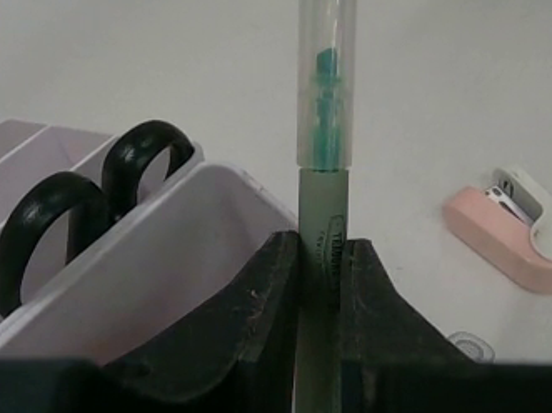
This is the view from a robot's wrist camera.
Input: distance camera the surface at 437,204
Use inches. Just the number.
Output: 12.9
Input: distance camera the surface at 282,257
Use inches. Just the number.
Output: 5.1
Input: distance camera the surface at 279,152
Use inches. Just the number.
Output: 14.3
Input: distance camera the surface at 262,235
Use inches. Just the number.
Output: 7.6
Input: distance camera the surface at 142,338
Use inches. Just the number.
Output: 7.3
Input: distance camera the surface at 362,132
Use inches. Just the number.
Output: 14.4
